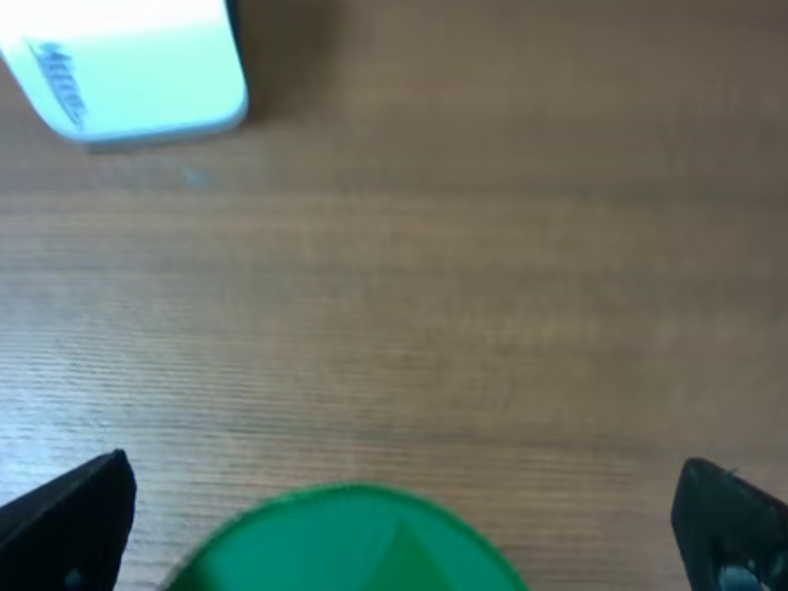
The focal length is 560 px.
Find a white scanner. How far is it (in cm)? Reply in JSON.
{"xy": [115, 35], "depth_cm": 21.5}
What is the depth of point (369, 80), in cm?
27.3
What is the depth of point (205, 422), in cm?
18.4
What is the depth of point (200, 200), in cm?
23.6
